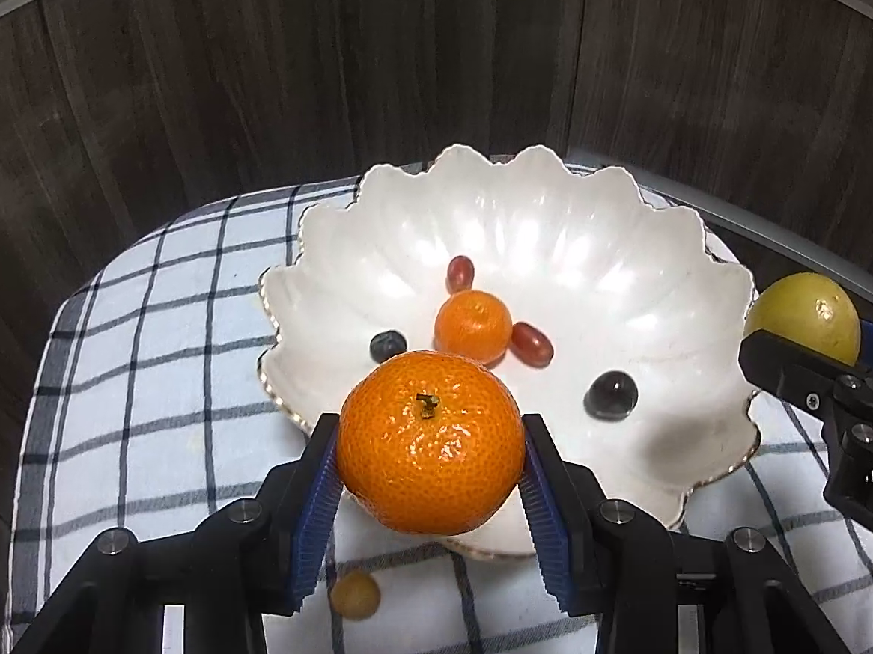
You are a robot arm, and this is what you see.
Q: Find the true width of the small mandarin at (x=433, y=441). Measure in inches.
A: 1.6 in.
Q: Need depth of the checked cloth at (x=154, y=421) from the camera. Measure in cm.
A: 24.7 cm.
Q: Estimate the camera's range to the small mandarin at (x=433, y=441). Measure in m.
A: 0.091 m.
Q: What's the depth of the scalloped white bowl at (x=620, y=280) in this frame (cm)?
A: 31.0 cm.
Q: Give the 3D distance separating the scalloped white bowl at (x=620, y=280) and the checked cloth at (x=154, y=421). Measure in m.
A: 0.330 m.
